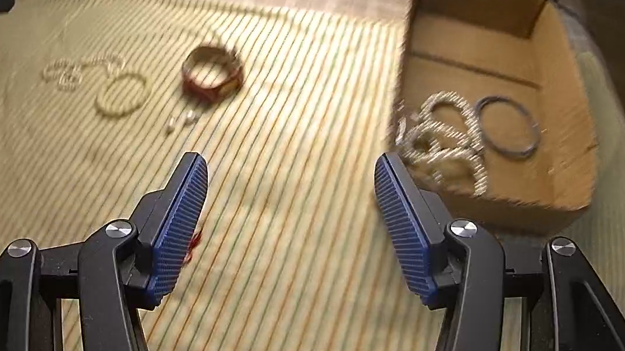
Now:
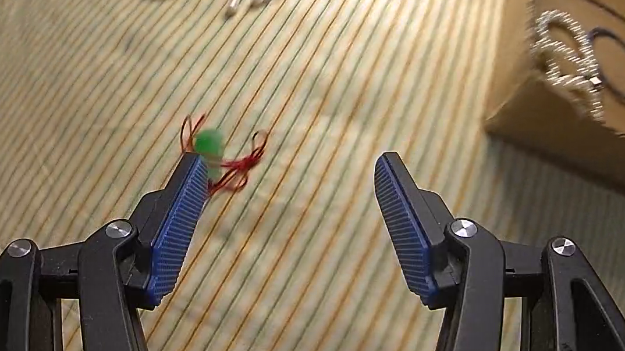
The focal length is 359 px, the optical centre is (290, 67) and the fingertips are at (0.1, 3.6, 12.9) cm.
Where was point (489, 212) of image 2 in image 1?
[382, 271]
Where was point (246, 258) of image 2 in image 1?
[197, 312]
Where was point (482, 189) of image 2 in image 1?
[374, 252]
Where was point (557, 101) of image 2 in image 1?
[429, 177]
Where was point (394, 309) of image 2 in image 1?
[312, 342]
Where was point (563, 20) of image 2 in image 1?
[449, 99]
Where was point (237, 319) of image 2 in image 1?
out of view
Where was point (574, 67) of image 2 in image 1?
[454, 141]
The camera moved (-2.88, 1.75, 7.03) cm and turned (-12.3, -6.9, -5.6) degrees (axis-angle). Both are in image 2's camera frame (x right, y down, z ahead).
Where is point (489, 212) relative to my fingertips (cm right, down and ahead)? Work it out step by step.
Same point in image 1: (382, 271)
Lens distortion: too large to triangulate
Depth ≈ 16.2 cm
Right of the camera ≈ 10.8 cm
Down from the camera ≈ 8.0 cm
From the fingertips = (right, down, depth) − fingertips = (10.8, 8.0, 16.2) − (0.1, 3.6, 12.9) = (10.7, 4.4, 3.3) cm
Is that point where the fingertips would close? no
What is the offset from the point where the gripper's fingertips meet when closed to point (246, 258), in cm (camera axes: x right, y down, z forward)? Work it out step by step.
Same point in image 1: (197, 312)
Lens distortion: too large to triangulate
Depth ≈ 16.1 cm
Right of the camera ≈ -2.2 cm
Down from the camera ≈ 9.6 cm
From the fingertips = (right, down, depth) − fingertips = (-2.2, 9.6, 16.1) − (0.1, 3.6, 12.9) = (-2.3, 6.0, 3.2) cm
Is that point where the fingertips would close? no
